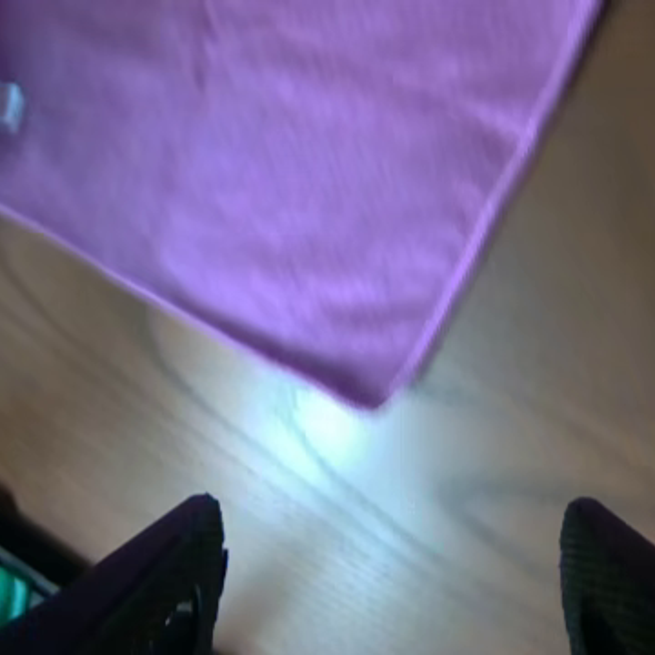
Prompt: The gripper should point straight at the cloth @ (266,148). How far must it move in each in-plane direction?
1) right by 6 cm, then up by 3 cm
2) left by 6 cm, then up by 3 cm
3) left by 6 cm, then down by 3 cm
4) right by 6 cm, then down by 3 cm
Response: 2

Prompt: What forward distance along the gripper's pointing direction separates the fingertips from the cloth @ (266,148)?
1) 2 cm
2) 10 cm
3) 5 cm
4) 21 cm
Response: 4

